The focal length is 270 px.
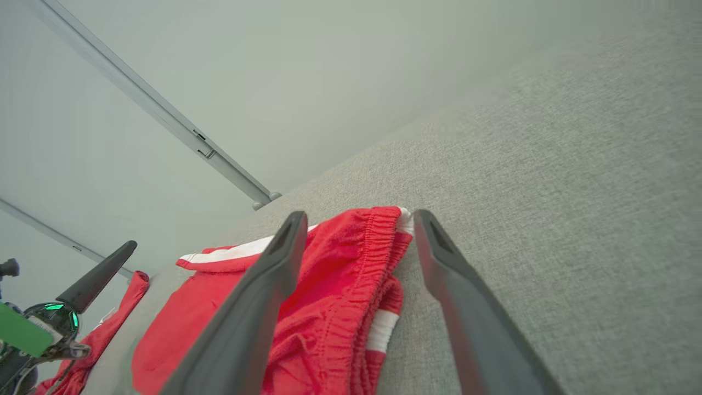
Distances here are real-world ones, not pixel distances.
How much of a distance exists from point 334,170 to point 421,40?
313mm

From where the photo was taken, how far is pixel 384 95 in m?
0.552

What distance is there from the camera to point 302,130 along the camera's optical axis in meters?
0.630

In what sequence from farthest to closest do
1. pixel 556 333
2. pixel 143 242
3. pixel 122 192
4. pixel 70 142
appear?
pixel 143 242, pixel 122 192, pixel 70 142, pixel 556 333

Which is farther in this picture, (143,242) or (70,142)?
(143,242)

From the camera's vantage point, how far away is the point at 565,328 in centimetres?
10.5

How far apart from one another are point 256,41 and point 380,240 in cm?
51.4

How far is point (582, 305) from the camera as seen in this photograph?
10.6 cm

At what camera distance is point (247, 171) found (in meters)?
0.741

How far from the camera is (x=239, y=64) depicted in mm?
539

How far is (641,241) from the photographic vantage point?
10.7 centimetres

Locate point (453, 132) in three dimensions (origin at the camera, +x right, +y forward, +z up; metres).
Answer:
(0.092, 0.241, 0.057)

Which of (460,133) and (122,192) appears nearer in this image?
(460,133)

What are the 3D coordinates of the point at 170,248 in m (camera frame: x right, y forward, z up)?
(-0.689, 1.025, -0.198)

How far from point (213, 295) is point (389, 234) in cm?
20.0

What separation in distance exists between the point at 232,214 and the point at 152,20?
53.3 cm

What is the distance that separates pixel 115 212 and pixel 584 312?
1.202m

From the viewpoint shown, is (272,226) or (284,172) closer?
(272,226)

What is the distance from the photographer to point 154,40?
0.522m

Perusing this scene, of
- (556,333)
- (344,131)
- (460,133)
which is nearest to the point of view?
(556,333)

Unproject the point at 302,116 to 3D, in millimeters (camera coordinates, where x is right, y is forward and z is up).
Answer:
(-107, 605, 179)

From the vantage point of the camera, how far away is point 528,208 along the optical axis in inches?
5.81

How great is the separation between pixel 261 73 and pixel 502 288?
573mm
